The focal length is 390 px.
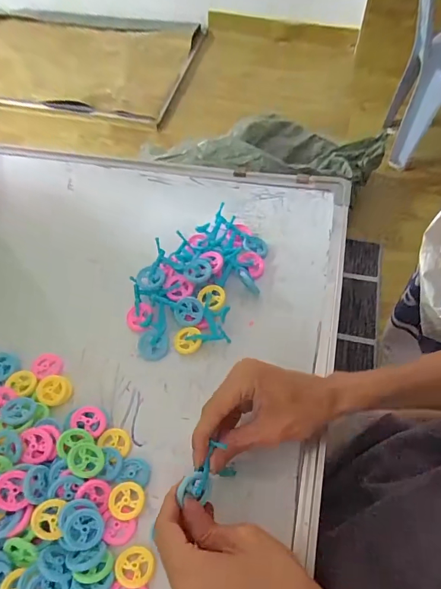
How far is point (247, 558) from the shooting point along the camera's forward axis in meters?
0.208

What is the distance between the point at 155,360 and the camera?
38.1 cm

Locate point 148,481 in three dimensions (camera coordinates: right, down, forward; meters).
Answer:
(-0.062, 0.160, 0.302)

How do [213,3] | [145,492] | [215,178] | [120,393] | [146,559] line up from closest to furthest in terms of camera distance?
1. [146,559]
2. [145,492]
3. [120,393]
4. [215,178]
5. [213,3]

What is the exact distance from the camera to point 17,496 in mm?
272

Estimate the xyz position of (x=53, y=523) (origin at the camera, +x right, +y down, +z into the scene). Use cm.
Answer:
(-12.8, 17.5, 26.3)

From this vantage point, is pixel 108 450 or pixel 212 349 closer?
pixel 108 450

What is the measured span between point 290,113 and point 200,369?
1.640 metres

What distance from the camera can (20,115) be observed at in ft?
5.298

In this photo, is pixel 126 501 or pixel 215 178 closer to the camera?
pixel 126 501

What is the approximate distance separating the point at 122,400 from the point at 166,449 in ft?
0.213

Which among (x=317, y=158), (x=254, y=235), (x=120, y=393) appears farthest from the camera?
(x=317, y=158)

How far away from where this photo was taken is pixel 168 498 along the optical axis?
0.246 m

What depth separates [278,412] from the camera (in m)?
0.276

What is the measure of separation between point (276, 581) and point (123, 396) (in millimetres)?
215

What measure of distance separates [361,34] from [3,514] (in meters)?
1.785

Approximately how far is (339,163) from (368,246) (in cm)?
24.2

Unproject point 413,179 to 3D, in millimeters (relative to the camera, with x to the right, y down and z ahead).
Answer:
(620, -336, 1392)

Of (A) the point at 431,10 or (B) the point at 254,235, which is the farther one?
(A) the point at 431,10

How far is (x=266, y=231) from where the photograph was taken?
498 millimetres

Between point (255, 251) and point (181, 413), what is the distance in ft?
0.685

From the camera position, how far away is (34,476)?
0.282m

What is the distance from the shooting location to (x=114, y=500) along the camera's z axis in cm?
28.5
